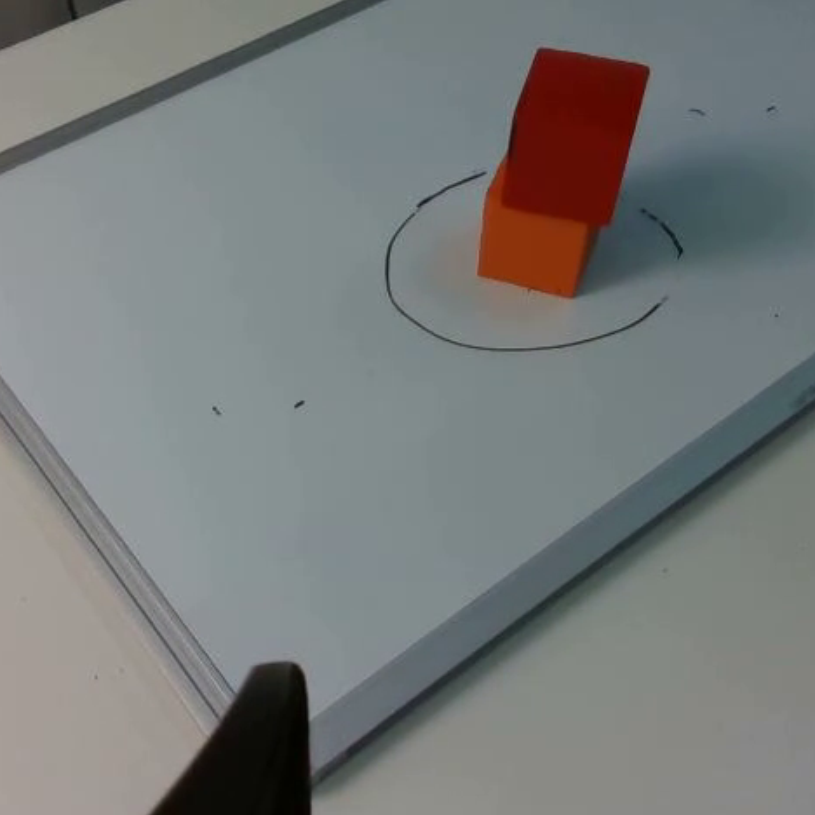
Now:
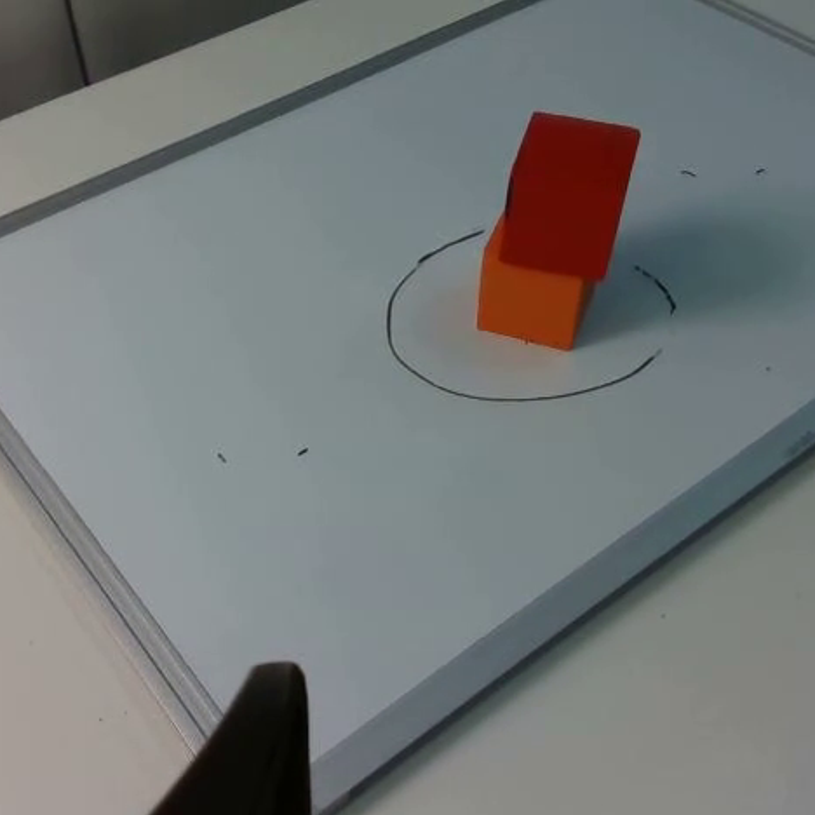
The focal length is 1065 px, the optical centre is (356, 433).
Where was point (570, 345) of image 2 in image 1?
[573, 293]
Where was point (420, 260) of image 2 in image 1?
[420, 204]
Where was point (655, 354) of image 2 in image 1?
[661, 301]
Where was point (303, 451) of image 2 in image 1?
[300, 404]
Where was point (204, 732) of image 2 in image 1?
[202, 694]
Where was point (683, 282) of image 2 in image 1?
[690, 227]
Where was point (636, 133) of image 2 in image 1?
[645, 70]
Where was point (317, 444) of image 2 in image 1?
[314, 398]
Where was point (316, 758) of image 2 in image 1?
[314, 717]
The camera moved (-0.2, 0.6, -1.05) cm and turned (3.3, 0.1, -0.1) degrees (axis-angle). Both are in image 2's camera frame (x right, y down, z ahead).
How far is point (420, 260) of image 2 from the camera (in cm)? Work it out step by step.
Same point in image 1: (420, 204)
Lens distortion: small
With the camera's turn undone = (420, 204) rotated by (-3.3, -0.1, 0.1) degrees = (418, 268)
Disparity in y = 268 - 260 = 8 px, too small to triangulate
Depth by eye ≈ 58.1 cm
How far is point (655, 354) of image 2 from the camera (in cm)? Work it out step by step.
Same point in image 1: (661, 301)
Lens distortion: small
With the camera's turn undone = (661, 301) rotated by (-3.3, -0.1, 0.1) degrees = (658, 363)
Disparity in y = 363 - 354 = 9 px, too small to triangulate
Depth by eye ≈ 53.0 cm
